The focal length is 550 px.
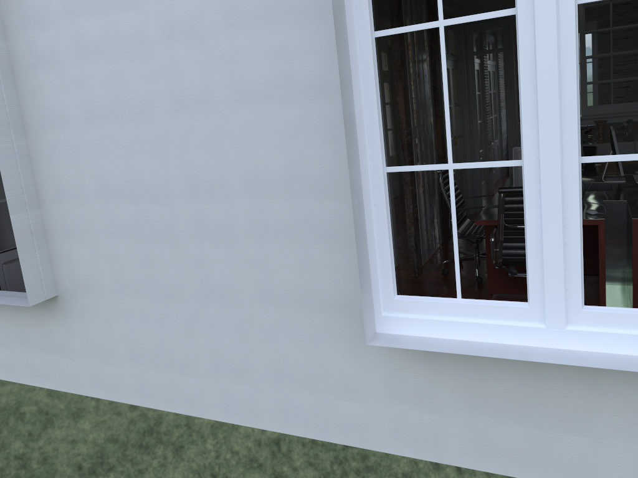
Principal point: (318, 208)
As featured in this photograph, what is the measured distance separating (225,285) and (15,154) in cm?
156

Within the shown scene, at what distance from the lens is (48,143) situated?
3301 millimetres

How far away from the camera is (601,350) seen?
6.73 ft

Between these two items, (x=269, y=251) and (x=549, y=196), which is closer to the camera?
(x=549, y=196)

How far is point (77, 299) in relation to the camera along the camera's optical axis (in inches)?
137

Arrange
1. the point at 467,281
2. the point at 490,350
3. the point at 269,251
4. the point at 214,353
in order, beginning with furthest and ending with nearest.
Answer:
the point at 467,281, the point at 214,353, the point at 269,251, the point at 490,350

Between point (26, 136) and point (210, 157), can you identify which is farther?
point (26, 136)

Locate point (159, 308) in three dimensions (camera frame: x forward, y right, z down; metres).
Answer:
(3.19, -0.92, 0.58)

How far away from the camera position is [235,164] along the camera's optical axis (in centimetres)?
275

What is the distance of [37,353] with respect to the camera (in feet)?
12.4

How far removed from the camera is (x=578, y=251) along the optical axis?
203 centimetres

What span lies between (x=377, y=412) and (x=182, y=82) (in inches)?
75.1

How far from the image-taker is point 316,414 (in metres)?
2.86

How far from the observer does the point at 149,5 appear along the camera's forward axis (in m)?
2.77

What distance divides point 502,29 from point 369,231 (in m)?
5.82

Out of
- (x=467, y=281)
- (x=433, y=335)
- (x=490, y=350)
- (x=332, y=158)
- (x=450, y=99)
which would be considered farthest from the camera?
(x=450, y=99)

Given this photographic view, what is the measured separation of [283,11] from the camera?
2.46 m

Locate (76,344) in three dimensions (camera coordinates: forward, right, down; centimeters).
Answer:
(359, -158, 89)

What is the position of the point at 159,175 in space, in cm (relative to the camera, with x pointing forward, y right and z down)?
(298, -86, -17)

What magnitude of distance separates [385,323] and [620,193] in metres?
3.05

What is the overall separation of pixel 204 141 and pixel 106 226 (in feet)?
2.99

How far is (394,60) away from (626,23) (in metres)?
3.81

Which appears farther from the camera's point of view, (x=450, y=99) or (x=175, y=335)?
(x=450, y=99)
